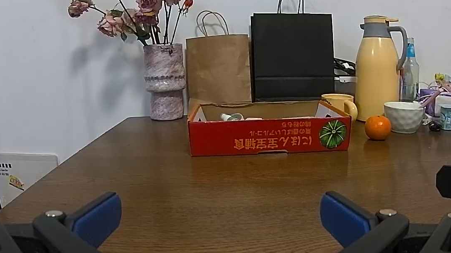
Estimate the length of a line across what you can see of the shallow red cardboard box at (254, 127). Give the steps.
Actual size ≈ 32.6 cm
Edge pixels: (188, 130), (350, 125)
Size in the image = √((350 − 188)² + (130 − 125)²) = 162 px
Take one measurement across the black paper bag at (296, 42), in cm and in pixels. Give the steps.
Actual size ≈ 26.0 cm
Edge pixels: (250, 44), (333, 42)
Size in the image = √((333 − 250)² + (44 − 42)²) = 83 px
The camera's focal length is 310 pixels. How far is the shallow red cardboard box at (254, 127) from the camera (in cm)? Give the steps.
Distance from the camera = focal length × actual size ÷ size in the image = 310 × 32.6 ÷ 162 = 62.4 cm
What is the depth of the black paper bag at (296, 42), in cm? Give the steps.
Distance from the camera = focal length × actual size ÷ size in the image = 310 × 26.0 ÷ 83 = 97.1 cm
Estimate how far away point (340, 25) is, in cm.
101.8
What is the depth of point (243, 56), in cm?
98.6
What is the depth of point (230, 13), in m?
1.024
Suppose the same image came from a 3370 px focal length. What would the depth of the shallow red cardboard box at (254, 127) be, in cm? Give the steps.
Distance from the camera = focal length × actual size ÷ size in the image = 3370 × 32.6 ÷ 162 = 678.2 cm
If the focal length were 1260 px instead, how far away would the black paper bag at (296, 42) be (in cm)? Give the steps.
Distance from the camera = focal length × actual size ÷ size in the image = 1260 × 26.0 ÷ 83 = 394.7 cm
